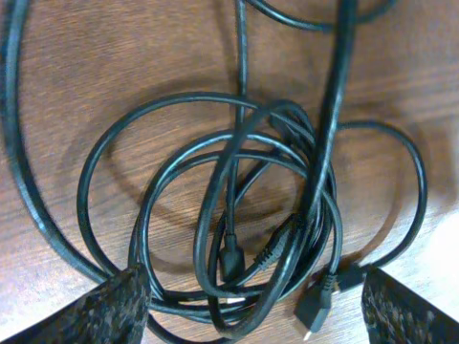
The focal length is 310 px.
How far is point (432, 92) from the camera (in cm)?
22.0
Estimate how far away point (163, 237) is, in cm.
20.4
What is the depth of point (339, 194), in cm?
22.0
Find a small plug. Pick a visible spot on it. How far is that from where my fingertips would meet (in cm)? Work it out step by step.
Where the fingertips would meet: at (260, 282), depth ≈ 9.5 cm
Small plug: at (314, 306), depth ≈ 21.4 cm
Forward = object depth − fingertip depth = 21.4 − 9.5 = 11.9 cm
Right of the fingertips ≈ 3.6 cm
Down from the fingertips ≈ 5.9 cm
Straight-line distance = √(forward² + right² + down²) = √(11.9² + 3.6² + 5.9²) = 13.8 cm
